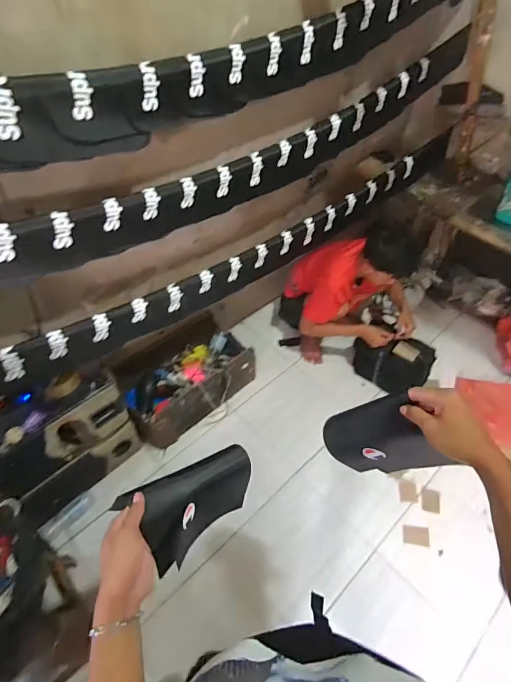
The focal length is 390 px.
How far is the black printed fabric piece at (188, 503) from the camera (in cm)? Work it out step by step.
Edges: (143, 536), (249, 457)
Actual span ≈ 19.8 cm
Apparent span = √((249 - 143)² + (536 - 457)²) = 132 px
Distance = focal length · actual span / apparent span = 390 · 19.8 / 132 = 58.5 cm
